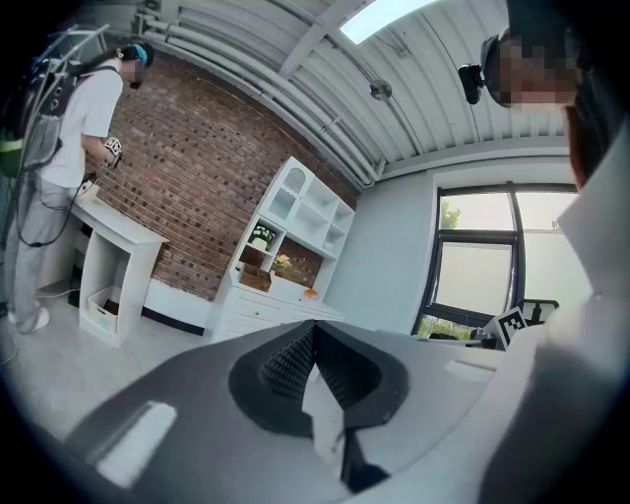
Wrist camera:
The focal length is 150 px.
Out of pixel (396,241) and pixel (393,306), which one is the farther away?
pixel (396,241)
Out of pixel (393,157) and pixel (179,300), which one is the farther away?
pixel (393,157)
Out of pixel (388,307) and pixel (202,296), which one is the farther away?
pixel (388,307)
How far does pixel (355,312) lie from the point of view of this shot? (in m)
1.59 m
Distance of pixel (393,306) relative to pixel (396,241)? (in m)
0.74 m
